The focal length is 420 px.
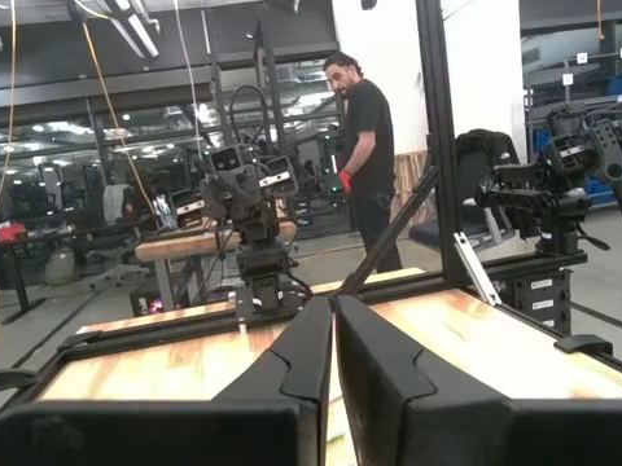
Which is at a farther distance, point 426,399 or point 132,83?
point 132,83

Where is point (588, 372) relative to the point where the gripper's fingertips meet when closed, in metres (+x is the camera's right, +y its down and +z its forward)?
(0.312, 0.140, 0.377)

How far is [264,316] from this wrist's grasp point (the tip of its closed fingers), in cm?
67.7

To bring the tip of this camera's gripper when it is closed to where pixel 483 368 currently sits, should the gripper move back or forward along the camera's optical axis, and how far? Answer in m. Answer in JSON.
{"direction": "forward", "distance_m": 0.417}

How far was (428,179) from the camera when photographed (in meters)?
0.79

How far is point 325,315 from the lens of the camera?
3.62 inches

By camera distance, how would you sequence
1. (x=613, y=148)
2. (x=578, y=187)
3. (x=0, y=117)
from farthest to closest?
(x=0, y=117) → (x=578, y=187) → (x=613, y=148)

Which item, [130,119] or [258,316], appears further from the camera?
[130,119]

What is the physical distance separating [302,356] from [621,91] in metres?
5.79

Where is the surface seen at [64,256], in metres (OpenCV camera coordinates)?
(-2.649, 0.257, 4.388)

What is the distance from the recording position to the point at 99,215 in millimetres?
4378

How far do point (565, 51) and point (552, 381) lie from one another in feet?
17.00

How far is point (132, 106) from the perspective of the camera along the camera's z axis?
4.21 metres

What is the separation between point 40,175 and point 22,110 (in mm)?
656

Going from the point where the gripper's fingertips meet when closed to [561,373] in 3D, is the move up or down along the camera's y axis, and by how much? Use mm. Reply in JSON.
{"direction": "down", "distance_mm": 143}

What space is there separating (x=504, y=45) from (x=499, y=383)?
4.70 metres

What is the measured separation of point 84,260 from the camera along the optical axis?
4435 mm

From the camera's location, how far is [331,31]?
4.14m

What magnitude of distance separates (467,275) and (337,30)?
3910mm

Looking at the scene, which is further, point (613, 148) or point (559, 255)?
point (559, 255)

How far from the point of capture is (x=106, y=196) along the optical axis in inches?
171.64

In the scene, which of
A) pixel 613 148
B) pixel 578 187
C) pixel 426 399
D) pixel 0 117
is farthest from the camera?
pixel 0 117

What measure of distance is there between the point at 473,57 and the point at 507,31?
423 millimetres

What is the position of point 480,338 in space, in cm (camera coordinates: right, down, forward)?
(24.2, 15.2, 60.7)

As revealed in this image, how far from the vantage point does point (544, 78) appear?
14.857 ft

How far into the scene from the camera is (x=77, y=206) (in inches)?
170.58

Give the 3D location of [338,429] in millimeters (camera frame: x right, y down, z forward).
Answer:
(29, 209, 444)
